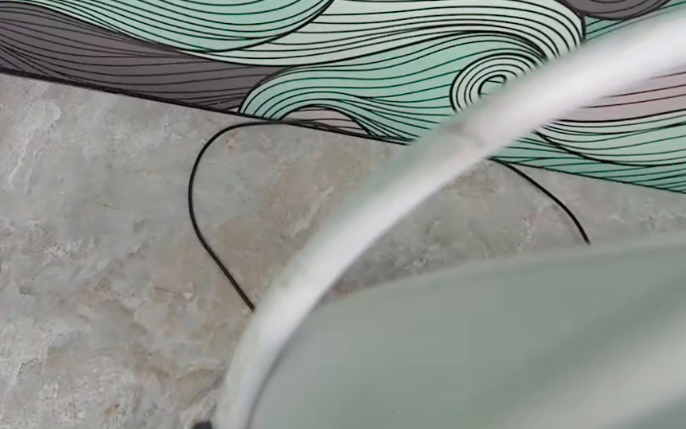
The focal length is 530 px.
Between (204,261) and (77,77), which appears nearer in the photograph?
(204,261)

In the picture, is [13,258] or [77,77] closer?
[13,258]

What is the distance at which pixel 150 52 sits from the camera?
55.4 centimetres

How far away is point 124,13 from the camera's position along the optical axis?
0.514m

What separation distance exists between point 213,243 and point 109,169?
131mm

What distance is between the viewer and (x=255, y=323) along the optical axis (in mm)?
79

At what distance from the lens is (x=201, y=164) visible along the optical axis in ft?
1.798

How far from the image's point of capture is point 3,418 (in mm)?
381

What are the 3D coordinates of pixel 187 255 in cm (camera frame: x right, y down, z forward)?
(-14.9, 3.6, 49.3)

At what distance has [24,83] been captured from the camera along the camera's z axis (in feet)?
1.744

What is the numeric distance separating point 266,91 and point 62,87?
0.770ft

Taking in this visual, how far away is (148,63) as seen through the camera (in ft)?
1.850

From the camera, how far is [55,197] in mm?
479

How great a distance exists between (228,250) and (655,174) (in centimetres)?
52.4

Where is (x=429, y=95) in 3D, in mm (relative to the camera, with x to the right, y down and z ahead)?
(91, -127, 626)

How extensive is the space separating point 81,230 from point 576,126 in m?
0.549

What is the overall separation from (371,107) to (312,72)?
0.085m

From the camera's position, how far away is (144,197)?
0.509 metres

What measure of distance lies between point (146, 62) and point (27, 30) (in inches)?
5.41

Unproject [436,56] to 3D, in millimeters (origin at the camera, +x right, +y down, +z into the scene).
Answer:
(93, -158, 583)
